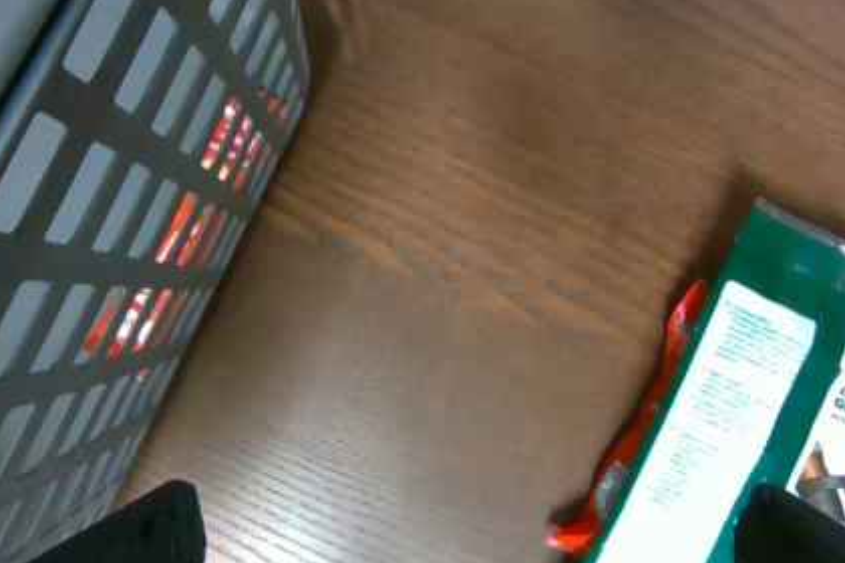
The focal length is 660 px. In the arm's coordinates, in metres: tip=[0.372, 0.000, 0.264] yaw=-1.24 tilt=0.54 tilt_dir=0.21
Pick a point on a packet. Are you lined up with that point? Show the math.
Packet: at (833, 344)
Where the gripper would land: (428, 388)
Gap right in the picture ≈ 0.204 m
Gap up in the picture ≈ 0.026 m
Picture right, in the arm's axes = (cos(yaw), sin(yaw)) = (cos(-1.24), sin(-1.24)) = (0.325, -0.946)
Picture up, in the arm's axes = (-sin(yaw), cos(yaw)) = (0.946, 0.325)
Move = gap right × picture right + gap up × picture up = 0.204 × (0.325, -0.946) + 0.026 × (0.946, 0.325) = (0.091, -0.185) m
Goal = tip + move = (0.372, 0.000) + (0.091, -0.185) = (0.463, -0.185) m
Distance to move = √(0.091² + (-0.185)²) = 0.206 m
Lined up (within 0.02 m)? 0.206 ≥ 0.02, so no
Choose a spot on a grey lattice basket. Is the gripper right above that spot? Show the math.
Grey lattice basket: at (11, 300)
Where the gripper would land: (428, 388)
Gap right in the picture ≈ -0.101 m
Gap up in the picture ≈ 0.035 m
Picture right, in the arm's axes = (cos(yaw), sin(yaw)) = (cos(-1.24), sin(-1.24)) = (0.325, -0.946)
Picture up, in the arm's axes = (-sin(yaw), cos(yaw)) = (0.946, 0.325)
Move = gap right × picture right + gap up × picture up = -0.101 × (0.325, -0.946) + 0.035 × (0.946, 0.325) = (0.000, 0.107) m
Goal = tip + move = (0.372, 0.000) + (0.000, 0.107) = (0.372, 0.107) m
Distance to move = √(0.000² + 0.107²) = 0.107 m
Lined up (within 0.02 m)? 0.107 ≥ 0.02, so no
